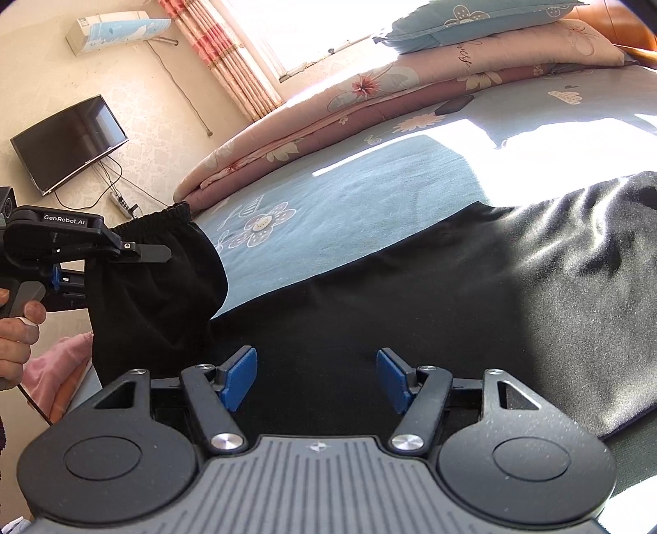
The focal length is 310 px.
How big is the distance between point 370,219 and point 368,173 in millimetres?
186

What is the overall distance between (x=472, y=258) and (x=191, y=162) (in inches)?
93.70

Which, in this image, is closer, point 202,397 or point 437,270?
point 202,397

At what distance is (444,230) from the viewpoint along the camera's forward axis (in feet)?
0.985

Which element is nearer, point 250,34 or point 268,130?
point 268,130

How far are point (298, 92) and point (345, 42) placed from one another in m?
0.607

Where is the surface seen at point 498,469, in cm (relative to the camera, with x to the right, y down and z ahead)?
(3.5, 3.6, 4.4)

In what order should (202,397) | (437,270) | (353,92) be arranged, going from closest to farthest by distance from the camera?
(202,397) → (437,270) → (353,92)

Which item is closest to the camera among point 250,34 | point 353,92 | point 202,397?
point 202,397

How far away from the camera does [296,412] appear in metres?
0.237

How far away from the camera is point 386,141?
2.182 feet

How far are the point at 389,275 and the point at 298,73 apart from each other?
256.4cm

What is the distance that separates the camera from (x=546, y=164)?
29.8cm

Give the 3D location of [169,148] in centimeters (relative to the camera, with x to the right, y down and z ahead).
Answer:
(-111.8, -100.9, 194.4)

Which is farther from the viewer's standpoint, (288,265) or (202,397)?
(288,265)

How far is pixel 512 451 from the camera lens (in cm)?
4.7

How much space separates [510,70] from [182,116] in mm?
2358

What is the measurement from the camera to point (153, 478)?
42mm

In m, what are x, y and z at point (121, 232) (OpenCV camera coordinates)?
(-0.182, -0.047, 0.238)

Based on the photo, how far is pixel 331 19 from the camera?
180.4 centimetres

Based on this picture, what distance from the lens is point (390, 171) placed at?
0.520 m

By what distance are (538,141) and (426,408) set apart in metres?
0.483

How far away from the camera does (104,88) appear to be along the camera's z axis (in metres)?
1.424
